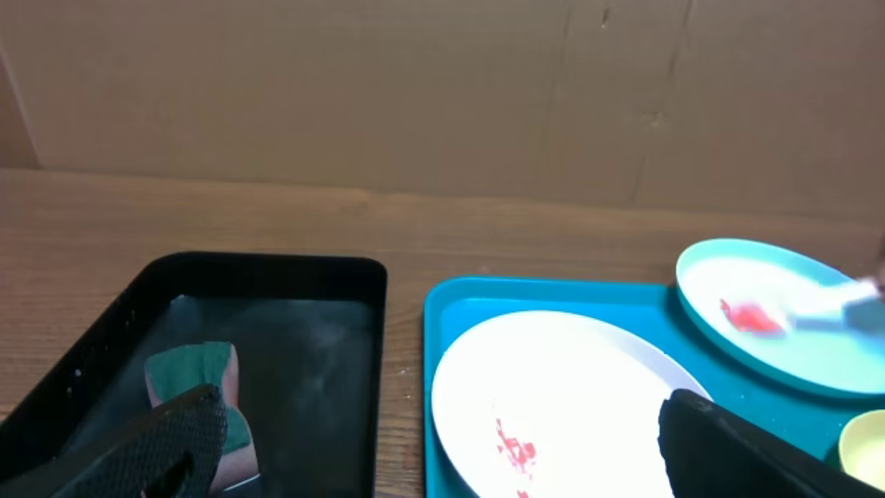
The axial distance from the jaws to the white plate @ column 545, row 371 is 185 millimeters.
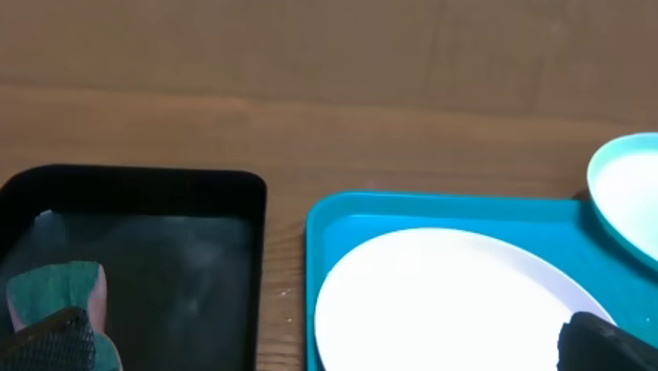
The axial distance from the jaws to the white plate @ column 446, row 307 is 174 millimeters.
